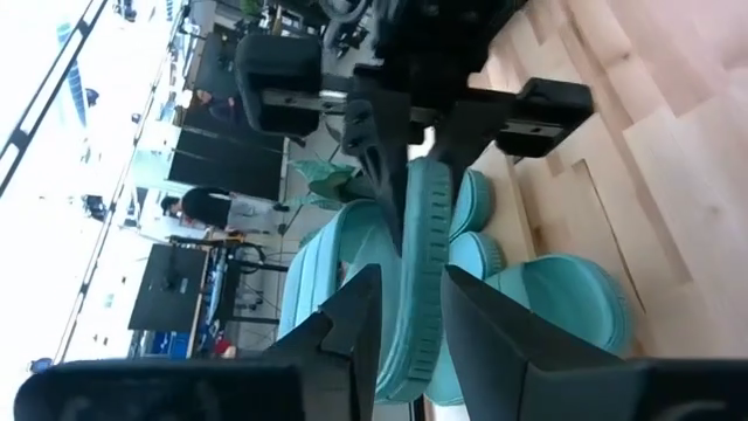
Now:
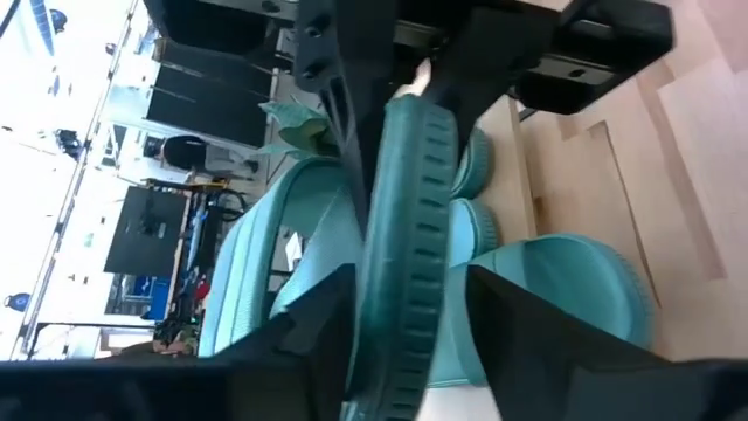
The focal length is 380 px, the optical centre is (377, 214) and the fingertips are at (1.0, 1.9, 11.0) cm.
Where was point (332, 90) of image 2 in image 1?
[368, 154]
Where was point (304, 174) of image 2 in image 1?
[355, 214]
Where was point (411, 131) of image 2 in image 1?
[424, 180]
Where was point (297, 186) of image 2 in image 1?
[348, 220]
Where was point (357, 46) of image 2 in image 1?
[389, 129]
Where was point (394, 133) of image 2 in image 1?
[414, 182]
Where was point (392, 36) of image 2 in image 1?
[409, 118]
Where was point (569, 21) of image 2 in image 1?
[524, 98]
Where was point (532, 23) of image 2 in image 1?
[493, 107]
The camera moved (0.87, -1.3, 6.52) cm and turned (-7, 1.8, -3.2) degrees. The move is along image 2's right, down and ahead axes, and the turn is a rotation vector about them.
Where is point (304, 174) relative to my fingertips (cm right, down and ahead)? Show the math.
Same point in image 1: (355, 214)
Lens distortion: small
Without the rotation = (355, 214) rotated by (7, -1.8, 3.2) degrees = (344, 166)
Shift in x = 344 - 304 = 40 px
Pixels from centre = 344 - 377 = -33 px
Depth = (focal length · move right - pixels from centre · move ahead) / shift = (380 · 0.87 - (-33) · 6.52) / 40 = (330.6 - (-215.16)) / 40 = 545.76 / 40 = 13.6 cm
Right of the camera = (x - centre x) · depth / focal length = (304 - 377) · 13.6 / 380 = -2.6 cm
Down from the camera = (y - centre y) · depth / focal length = (174 - 214) · 13.6 / 380 = -1.4 cm
Offset = (right, down, depth) - fingertips = (-2.6, -1.4, 13.6) - (1.0, 1.9, 11.0) = (-3.6, -3.3, 2.6) cm
Between the fingers? no
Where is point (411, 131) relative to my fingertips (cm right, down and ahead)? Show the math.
Same point in image 1: (424, 180)
Lens distortion: small
Without the rotation = (424, 180) rotated by (7, -1.8, 3.2) degrees = (416, 135)
Shift in x = 416 - 411 = 5 px, too small to triangulate
Depth by eye ≈ 9.6 cm
Right of the camera = (x - centre x) · depth / focal length = (411 - 377) · 9.6 / 380 = 0.9 cm
Down from the camera = (y - centre y) · depth / focal length = (131 - 214) · 9.6 / 380 = -2.1 cm
Offset = (right, down, depth) - fingertips = (0.9, -2.1, 9.6) - (1.0, 1.9, 11.0) = (-0.1, -4.0, -1.4) cm
Between the fingers? no
